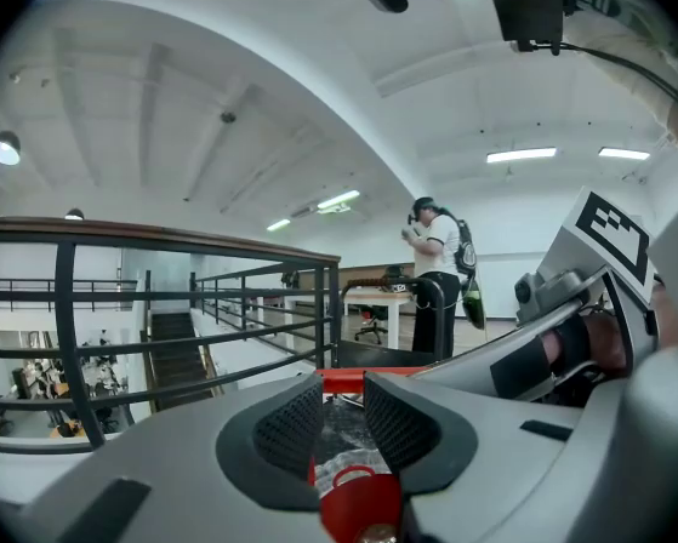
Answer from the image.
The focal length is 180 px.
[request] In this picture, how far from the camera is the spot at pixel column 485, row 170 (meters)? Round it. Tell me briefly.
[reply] The depth is 3.0 metres.
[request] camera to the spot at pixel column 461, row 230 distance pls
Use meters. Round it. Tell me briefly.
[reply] Maybe 1.2 metres.
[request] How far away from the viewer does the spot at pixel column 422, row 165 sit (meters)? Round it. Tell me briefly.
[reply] 3.3 metres, roughly.
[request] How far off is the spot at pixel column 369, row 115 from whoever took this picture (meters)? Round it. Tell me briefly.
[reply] 1.7 metres from the camera.
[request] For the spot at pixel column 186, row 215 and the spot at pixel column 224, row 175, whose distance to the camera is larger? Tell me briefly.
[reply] The farther one is the spot at pixel column 186, row 215.
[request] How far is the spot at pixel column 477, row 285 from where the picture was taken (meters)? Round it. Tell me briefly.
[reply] The spot at pixel column 477, row 285 sits about 1.1 metres away.
